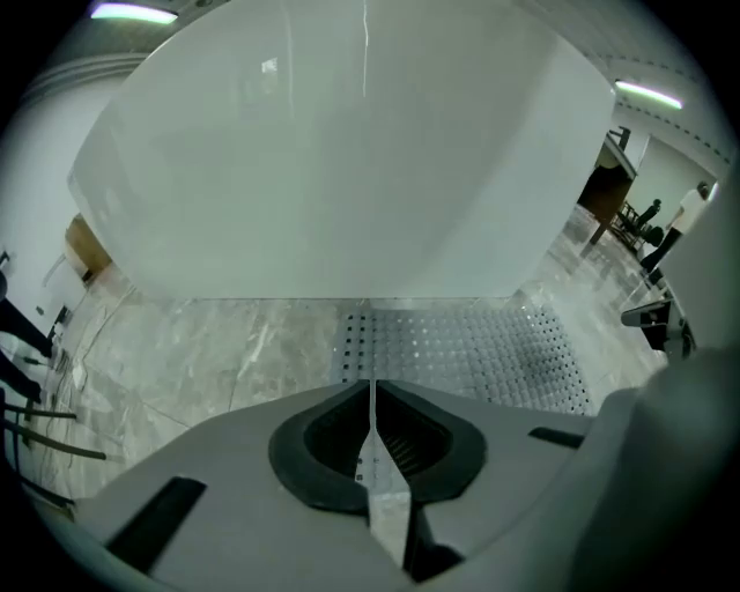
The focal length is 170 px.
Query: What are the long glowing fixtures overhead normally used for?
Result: They are normally used to light up a room.
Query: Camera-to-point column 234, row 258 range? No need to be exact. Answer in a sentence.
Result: Point column 234, row 258 sits about 316 mm away.
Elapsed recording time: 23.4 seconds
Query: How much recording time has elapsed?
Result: 23.4 seconds
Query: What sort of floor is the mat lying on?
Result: A shiny, marble-look tiled floor
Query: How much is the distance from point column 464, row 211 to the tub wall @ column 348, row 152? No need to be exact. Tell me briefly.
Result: Somewhere around 207 mm.
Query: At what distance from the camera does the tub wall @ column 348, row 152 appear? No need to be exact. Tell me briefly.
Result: Depth: 190 mm.
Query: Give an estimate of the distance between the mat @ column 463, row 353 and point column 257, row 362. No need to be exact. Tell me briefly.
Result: Close to 439 mm.
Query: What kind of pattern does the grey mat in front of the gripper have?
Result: It has a repeating grid of small bumps or holes.
